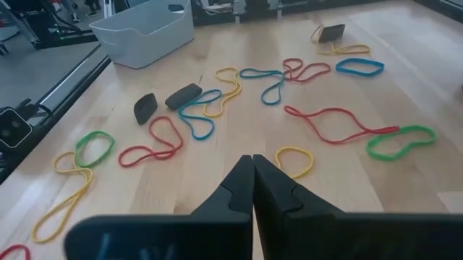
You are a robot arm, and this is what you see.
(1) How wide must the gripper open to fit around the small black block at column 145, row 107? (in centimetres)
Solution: Approx. 2.7cm
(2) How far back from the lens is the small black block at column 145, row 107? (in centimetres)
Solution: Approx. 33.7cm
